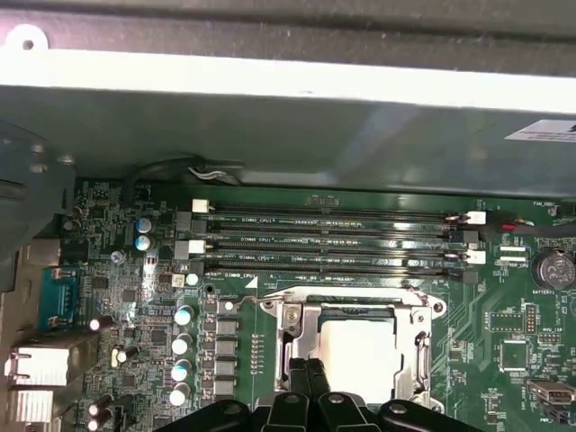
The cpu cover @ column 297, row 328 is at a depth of 0.187 metres.
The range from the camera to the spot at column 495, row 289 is 0.199 metres.
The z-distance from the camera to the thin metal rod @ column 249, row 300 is 0.192 metres.
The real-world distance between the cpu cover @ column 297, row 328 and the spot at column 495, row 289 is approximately 0.114 metres.
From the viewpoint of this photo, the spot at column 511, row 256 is 0.201 metres away.
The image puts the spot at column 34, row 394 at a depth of 0.159 metres.
